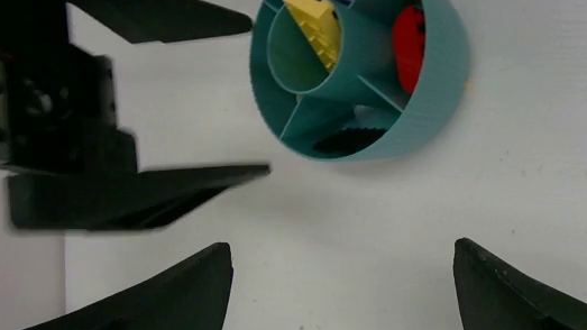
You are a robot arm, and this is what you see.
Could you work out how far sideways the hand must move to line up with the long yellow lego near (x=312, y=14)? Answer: Left: 0.020m.
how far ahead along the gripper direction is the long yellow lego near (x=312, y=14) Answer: 0.161m.
